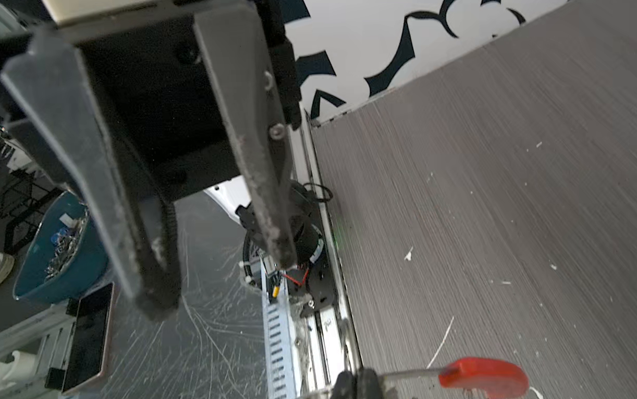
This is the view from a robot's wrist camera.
Determine whether pixel 148,16 or pixel 466,99 is closer to the camera.
Pixel 148,16
Checking: how far is pixel 75,118 from pixel 466,99? Roughly is fine.
59 centimetres
Say whether pixel 75,118 sits closer to the lens than pixel 345,0 does.
Yes
Find the depth of pixel 50,10. Roughly is fine.
13 centimetres
Depth reading at pixel 482,239? Roughly is fine.
45 centimetres
